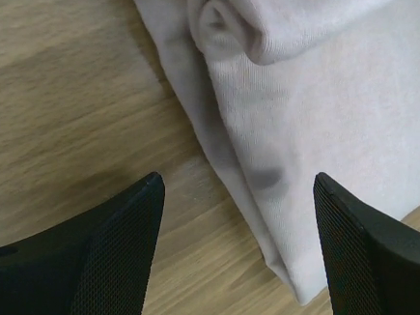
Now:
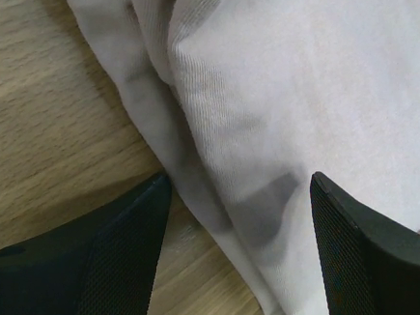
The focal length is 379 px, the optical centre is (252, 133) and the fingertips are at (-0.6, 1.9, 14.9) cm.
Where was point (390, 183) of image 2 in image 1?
[398, 161]
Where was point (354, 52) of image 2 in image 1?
[383, 35]
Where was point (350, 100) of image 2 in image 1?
[372, 80]
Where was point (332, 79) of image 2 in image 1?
[358, 59]
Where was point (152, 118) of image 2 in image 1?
[185, 80]
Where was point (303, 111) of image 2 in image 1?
[326, 87]
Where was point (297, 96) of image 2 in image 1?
[321, 73]
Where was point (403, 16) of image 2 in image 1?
out of view
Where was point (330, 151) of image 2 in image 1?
[346, 126]
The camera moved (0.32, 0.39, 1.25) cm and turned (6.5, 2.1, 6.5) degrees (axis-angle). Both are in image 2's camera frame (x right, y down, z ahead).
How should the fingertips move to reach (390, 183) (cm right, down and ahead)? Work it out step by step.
In image 1: (398, 161)
Lens distortion: small
With the camera's turn undone = (398, 161) rotated by (-6.5, -2.1, -6.5) degrees = (389, 188)
Shift in y = 188 − 183 = 5 px, too small to triangulate
Depth by eye ≈ 19.0 cm
Right of the camera = (x − centre x) × depth / focal length = (390 − 252) × 19.0 / 379 = 6.9 cm
Down from the camera = (y − centre y) × depth / focal length = (183 − 133) × 19.0 / 379 = 2.5 cm
Offset = (right, down, depth) − fingertips = (6.9, 2.5, 19.0) − (-0.6, 1.9, 14.9) = (7.5, 0.6, 4.1) cm
Would closing now pinch that exact spot? no
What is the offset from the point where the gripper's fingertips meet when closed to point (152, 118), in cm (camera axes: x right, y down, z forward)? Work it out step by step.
In image 1: (185, 80)
Lens distortion: small
With the camera's turn undone = (185, 80) rotated by (-6.5, -2.1, -6.5) degrees = (168, 132)
Shift in x = 168 − 152 = 16 px
Pixels from centre = 168 − 252 = -84 px
Depth = (focal length × move right − pixels from centre × move ahead) / shift = (379 × 0.32 − (-84) × 1.25) / 16 = (121.28 − (-105)) / 16 = 226.28 / 16 = 14.1 cm
Right of the camera = (x − centre x) × depth / focal length = (152 − 252) × 14.1 / 379 = -3.7 cm
Down from the camera = (y − centre y) × depth / focal length = (118 − 133) × 14.1 / 379 = -0.6 cm
Offset = (right, down, depth) − fingertips = (-3.7, -0.6, 14.1) − (-0.6, 1.9, 14.9) = (-3.1, -2.5, -0.8) cm
Would closing now pinch that exact spot? no
